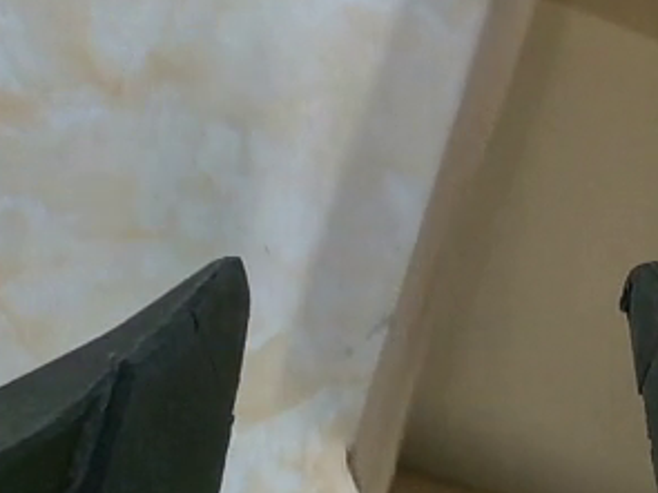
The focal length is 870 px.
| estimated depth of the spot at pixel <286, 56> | 30.6 cm |
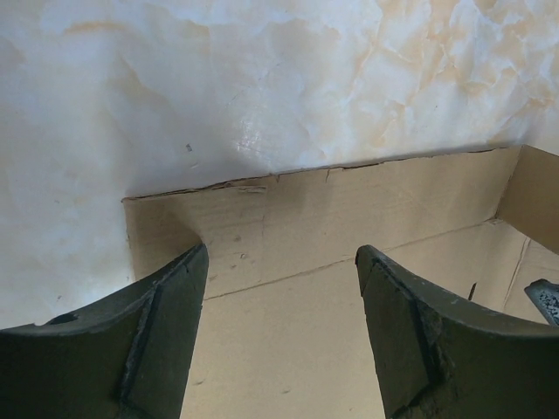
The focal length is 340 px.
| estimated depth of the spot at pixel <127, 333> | 7.6 cm |
